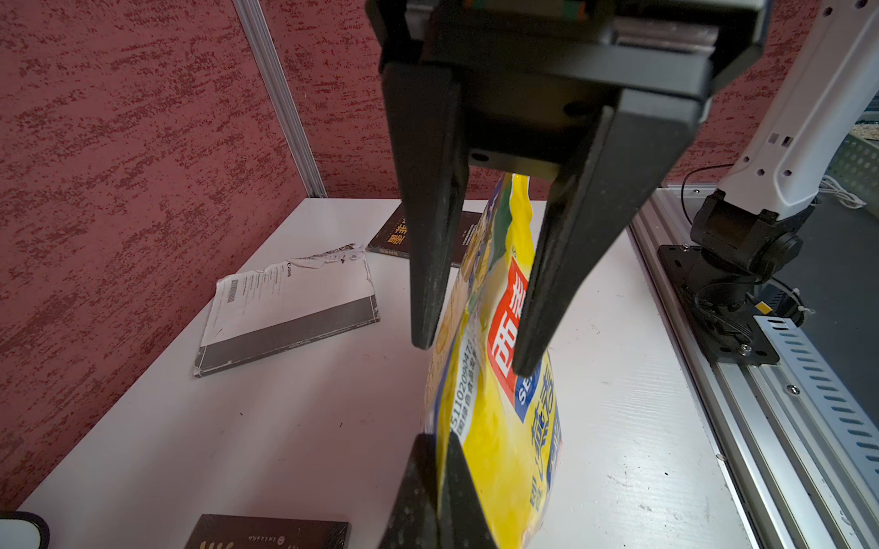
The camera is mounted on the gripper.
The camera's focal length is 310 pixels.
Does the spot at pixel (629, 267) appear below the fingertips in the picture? No.
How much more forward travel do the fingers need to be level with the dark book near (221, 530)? I'd say 9.0 cm.
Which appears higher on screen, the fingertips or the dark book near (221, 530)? In the 2D image, the fingertips appear higher than the dark book near (221, 530).
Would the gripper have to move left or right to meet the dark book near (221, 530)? From what I can see, left.
